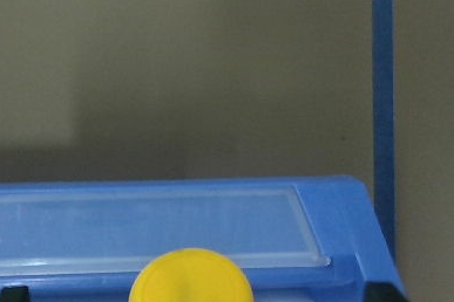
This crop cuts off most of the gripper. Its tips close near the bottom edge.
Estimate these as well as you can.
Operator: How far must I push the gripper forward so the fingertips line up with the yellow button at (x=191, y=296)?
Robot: 0.7 cm
